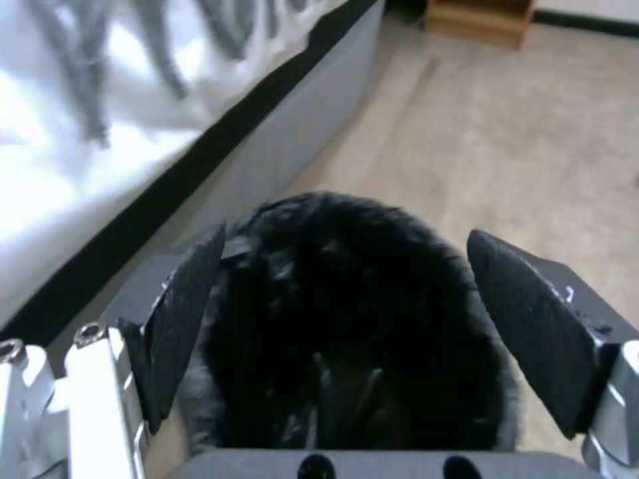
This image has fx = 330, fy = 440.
### From where this photo was taken, how far away is point [225, 69], in mm?
about 378 mm

### Estimate depth: point [296, 251]. Measure in mm.
about 354 mm

### depth check: point [52, 243] vs point [291, 42], which is farther
point [291, 42]

### Please tell me the depth of point [578, 235] as seen from the camera. Measure in mm.
about 720 mm

### Is it point [509, 100] or point [611, 326] that's closer to the camera?
point [611, 326]

